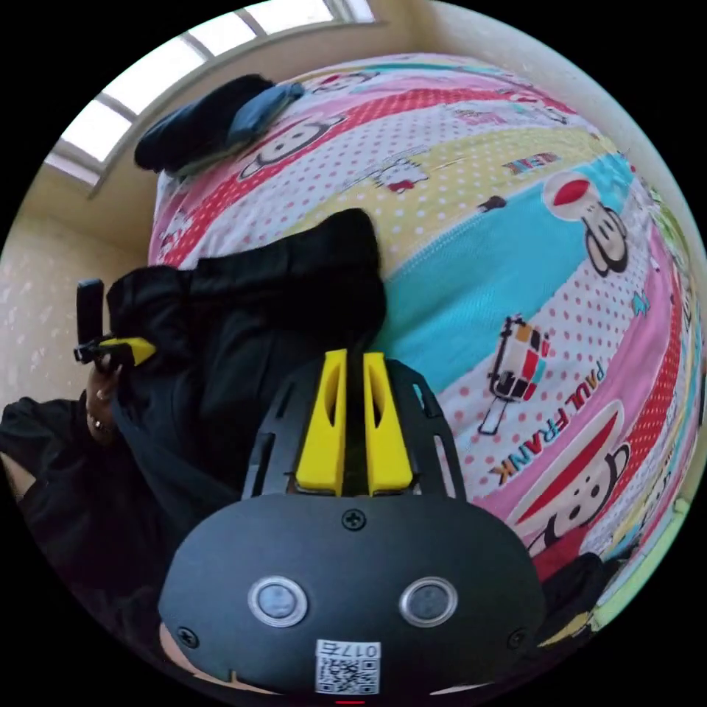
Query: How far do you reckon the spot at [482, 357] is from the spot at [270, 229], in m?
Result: 0.245 meters.
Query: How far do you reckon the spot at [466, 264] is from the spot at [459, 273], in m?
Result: 0.012 meters.
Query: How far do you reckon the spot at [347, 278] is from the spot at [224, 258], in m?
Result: 0.145 meters.
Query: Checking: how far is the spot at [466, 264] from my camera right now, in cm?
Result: 15.3 centimeters.
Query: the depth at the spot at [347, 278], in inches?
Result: 6.3 inches.
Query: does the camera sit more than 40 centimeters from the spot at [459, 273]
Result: No.
